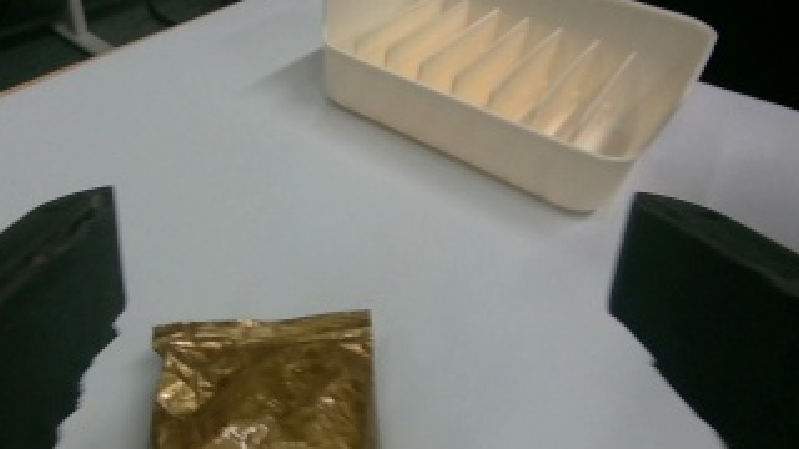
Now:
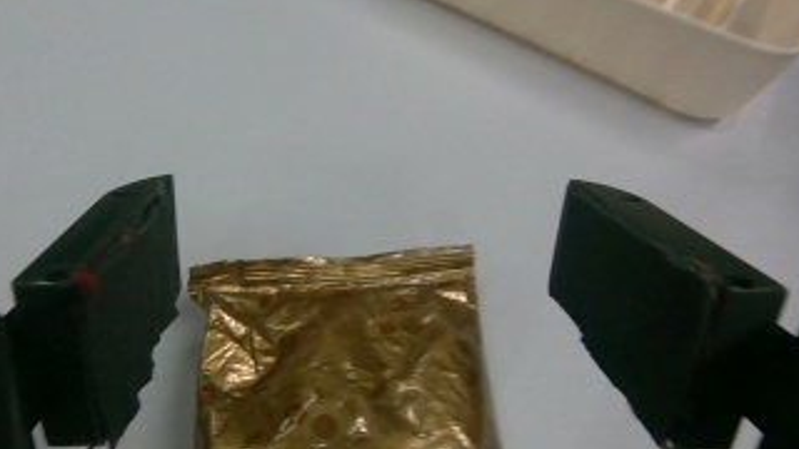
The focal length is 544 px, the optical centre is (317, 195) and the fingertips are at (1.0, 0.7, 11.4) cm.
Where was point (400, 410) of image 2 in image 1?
[300, 427]
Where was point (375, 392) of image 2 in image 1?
[283, 415]
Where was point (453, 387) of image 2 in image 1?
[341, 412]
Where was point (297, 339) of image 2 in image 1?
[230, 379]
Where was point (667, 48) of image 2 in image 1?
[539, 158]
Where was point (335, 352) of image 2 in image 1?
[257, 387]
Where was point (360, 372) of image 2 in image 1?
[274, 401]
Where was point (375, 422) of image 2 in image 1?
[281, 435]
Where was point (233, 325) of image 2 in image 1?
[183, 369]
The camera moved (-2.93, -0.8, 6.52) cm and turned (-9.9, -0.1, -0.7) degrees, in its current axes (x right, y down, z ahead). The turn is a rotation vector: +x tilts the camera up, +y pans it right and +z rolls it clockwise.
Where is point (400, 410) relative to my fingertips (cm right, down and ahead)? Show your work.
Same point in image 1: (300, 427)
Lens distortion: small
Corrected for the turn = (300, 427) rotated by (9.9, 0.1, 0.7) degrees = (300, 322)
Parallax in x = 300 - 400 = -100 px
Pixels from centre = 300 - 317 = -17 px
Depth = (focal length · move right - pixels from centre · move ahead) / parallax = (544 · (-2.93) - (-17) · 6.52) / (-100) = (-1593.92 - (-110.84)) / (-100) = -1483.08 / (-100) = 14.8 cm
Right of the camera = (x - centre x) · depth / focal length = (400 - 317) · 14.8 / 544 = 2.3 cm
Down from the camera = (y - centre y) · depth / focal length = (410 - 195) · 14.8 / 544 = 5.8 cm
Offset = (right, down, depth) - fingertips = (2.3, 5.8, 14.8) - (1.0, 0.7, 11.4) = (1.3, 5.1, 3.4) cm
Between the fingers? no
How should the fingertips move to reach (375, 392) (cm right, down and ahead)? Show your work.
Same point in image 1: (283, 415)
Lens distortion: small
Corrected for the turn = (283, 415) rotated by (9.9, 0.1, 0.7) degrees = (284, 311)
Parallax in x = 284 - 375 = -91 px
Pixels from centre = 284 - 317 = -33 px
Depth = (focal length · move right - pixels from centre · move ahead) / parallax = (544 · (-2.93) - (-33) · 6.52) / (-91) = (-1593.92 - (-215.16)) / (-91) = -1378.76 / (-91) = 15.2 cm
Right of the camera = (x - centre x) · depth / focal length = (375 - 317) · 15.2 / 544 = 1.6 cm
Down from the camera = (y - centre y) · depth / focal length = (392 - 195) · 15.2 / 544 = 5.5 cm
Offset = (right, down, depth) - fingertips = (1.6, 5.5, 15.2) - (1.0, 0.7, 11.4) = (0.6, 4.8, 3.8) cm
Between the fingers? no
